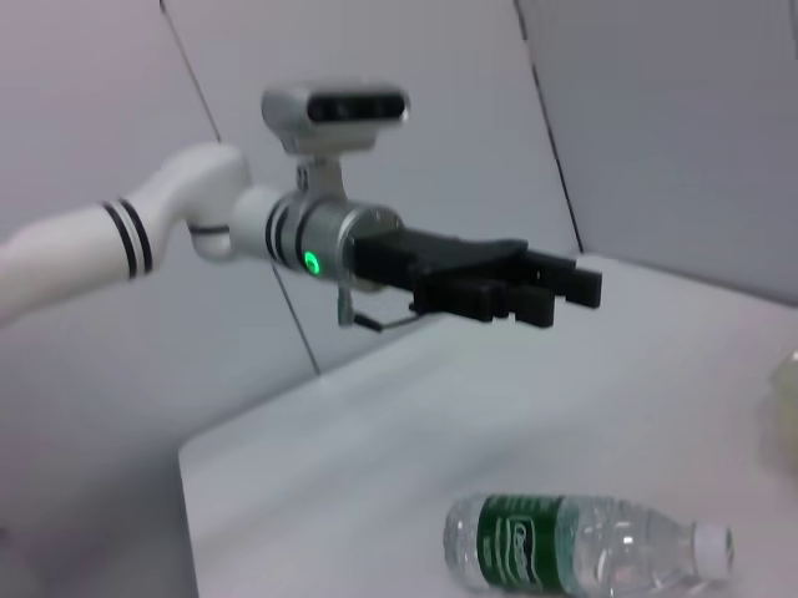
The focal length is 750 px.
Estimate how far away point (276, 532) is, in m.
0.671
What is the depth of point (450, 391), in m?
0.808
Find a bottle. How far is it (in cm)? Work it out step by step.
Pixel: (586, 550)
Opposite edges: (443, 543), (732, 549)
Size in pixels = √((732 - 443)² + (549 - 543)²) = 289 px
Actual size ≈ 17.6 cm
Distance = focal length × actual size / size in pixels = 750 × 17.6 / 289 = 45.7 cm
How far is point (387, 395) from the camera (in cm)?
85.0
